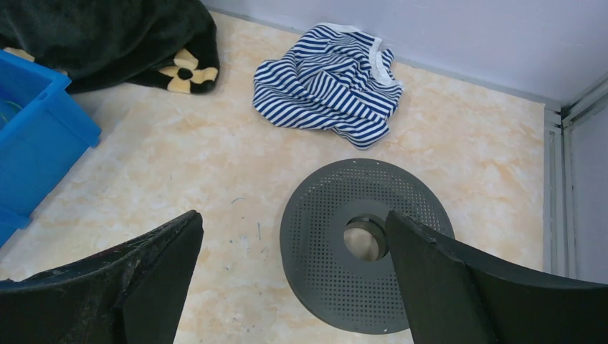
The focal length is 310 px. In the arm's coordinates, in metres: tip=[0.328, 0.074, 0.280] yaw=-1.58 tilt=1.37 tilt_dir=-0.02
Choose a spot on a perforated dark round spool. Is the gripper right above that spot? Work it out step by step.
Perforated dark round spool: at (345, 287)
Going straight down, the gripper lands at: (290, 294)
Offset right in the image ≈ 0.057 m
Offset up in the image ≈ -0.001 m
Image right, in the arm's axes = (cos(yaw), sin(yaw)) = (cos(-1.58), sin(-1.58)) = (-0.009, -1.000)
Image up, in the arm's axes = (-sin(yaw), cos(yaw)) = (1.000, -0.009)
Move = offset right × image right + offset up × image up = 0.057 × (-0.009, -1.000) + (-0.001) × (1.000, -0.009) = (-0.002, -0.057) m
Target = tip + move = (0.328, 0.074) + (-0.002, -0.057) = (0.326, 0.017) m
Distance to move = √((-0.002)² + (-0.057)²) = 0.057 m
Lined up (within 0.02 m)? 0.057 ≥ 0.02, so no
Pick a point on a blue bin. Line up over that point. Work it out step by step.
Blue bin: at (49, 132)
Going straight down, the gripper lands at: (290, 294)
Offset right in the image ≈ -0.310 m
Offset up in the image ≈ 0.182 m
Image right, in the arm's axes = (cos(yaw), sin(yaw)) = (cos(-1.58), sin(-1.58)) = (-0.009, -1.000)
Image up, in the arm's axes = (-sin(yaw), cos(yaw)) = (1.000, -0.009)
Move = offset right × image right + offset up × image up = -0.310 × (-0.009, -1.000) + 0.182 × (1.000, -0.009) = (0.185, 0.308) m
Target = tip + move = (0.328, 0.074) + (0.185, 0.308) = (0.513, 0.382) m
Distance to move = √(0.185² + 0.308²) = 0.359 m
Lined up already (within 0.02 m)? 0.359 ≥ 0.02, so no
